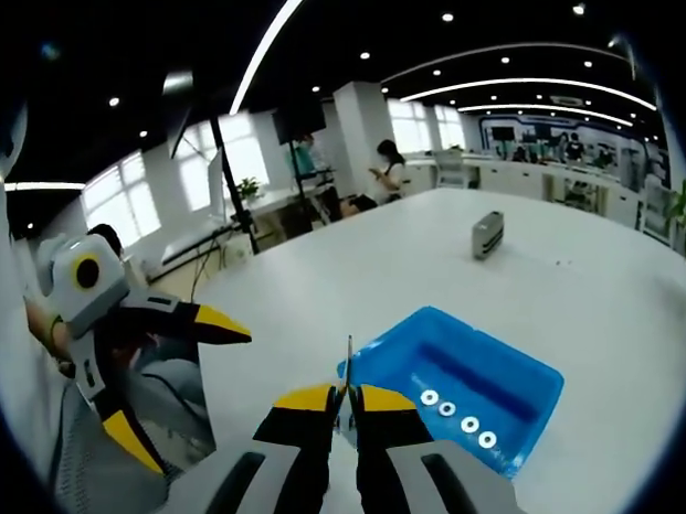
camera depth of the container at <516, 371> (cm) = 14
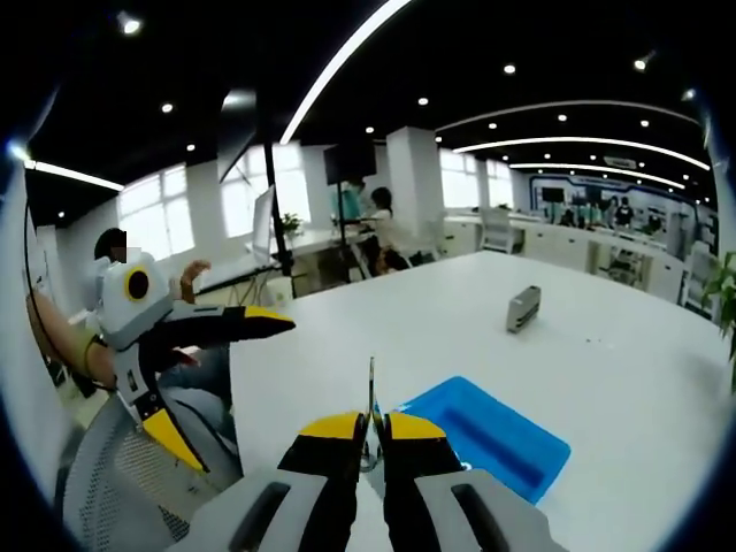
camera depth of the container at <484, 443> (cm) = 21
